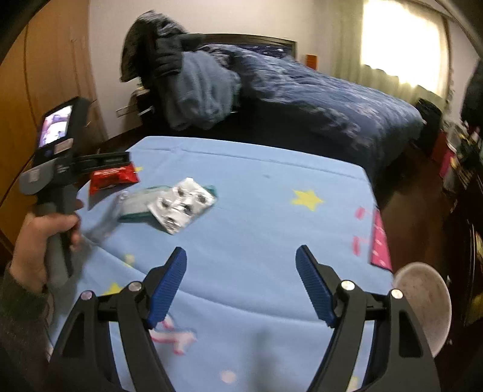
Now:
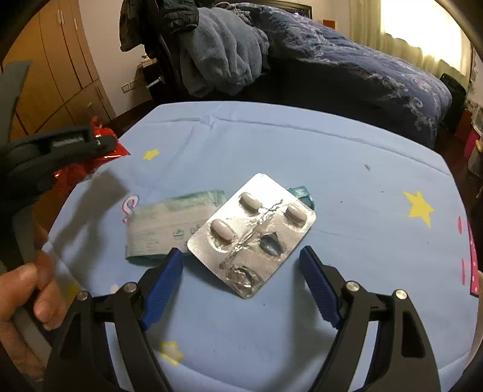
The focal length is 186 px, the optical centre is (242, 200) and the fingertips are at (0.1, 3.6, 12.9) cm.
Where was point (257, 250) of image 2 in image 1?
[180, 211]
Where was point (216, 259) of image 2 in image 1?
[160, 213]
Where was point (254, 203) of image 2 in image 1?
[183, 191]
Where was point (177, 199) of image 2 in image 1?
[149, 189]
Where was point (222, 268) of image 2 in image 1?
[162, 217]
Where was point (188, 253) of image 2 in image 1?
[148, 211]
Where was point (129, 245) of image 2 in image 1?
[121, 211]
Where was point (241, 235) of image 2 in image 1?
[174, 204]
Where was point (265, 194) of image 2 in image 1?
[189, 187]
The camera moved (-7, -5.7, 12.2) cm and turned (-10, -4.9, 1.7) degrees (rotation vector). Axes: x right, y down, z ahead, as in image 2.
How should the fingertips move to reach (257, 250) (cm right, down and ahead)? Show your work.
Match in image 1: (180, 211)
Lens distortion: small
Without the rotation = (180, 211) rotated by (10, 4.9, -1.7) degrees = (197, 180)
Disparity in y = 180 − 250 = -70 px
Pixels from centre = 180 − 200 = -20 px
Depth = (focal length × move down − pixels from centre × move ahead) ÷ disparity = (186 × (-5.7) − (-20) × 12.2) ÷ (-70) = (-1060.2 − (-244)) ÷ (-70) = -816.2 ÷ (-70) = 11.7 cm
Right of the camera = (x − centre x) × depth ÷ focal length = (257 − 242) × 11.7 ÷ 186 = 0.9 cm
Down from the camera = (y − centre y) × depth ÷ focal length = (250 − 200) × 11.7 ÷ 186 = 3.1 cm
Offset = (right, down, depth) − fingertips = (0.9, 3.1, 11.7) − (0.1, 3.6, 12.9) = (0.8, -0.5, -1.2) cm
Between the fingers? yes
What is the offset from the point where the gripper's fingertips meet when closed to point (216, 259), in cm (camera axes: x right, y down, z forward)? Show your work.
Match in image 1: (160, 213)
Lens distortion: small
Without the rotation = (160, 213) rotated by (10, 4.9, -1.7) degrees = (178, 183)
Disparity in y = 183 − 259 = -76 px
Pixels from centre = 183 − 200 = -17 px
Depth = (focal length × move down − pixels from centre × move ahead) ÷ disparity = (186 × (-5.7) − (-17) × 12.2) ÷ (-76) = (-1060.2 − (-207.4)) ÷ (-76) = -852.8 ÷ (-76) = 11.2 cm
Right of the camera ≈ -1.6 cm
Down from the camera ≈ 3.7 cm
Offset = (right, down, depth) − fingertips = (-1.6, 3.7, 11.2) − (0.1, 3.6, 12.9) = (-1.7, 0.1, -1.7) cm
Between the fingers? yes
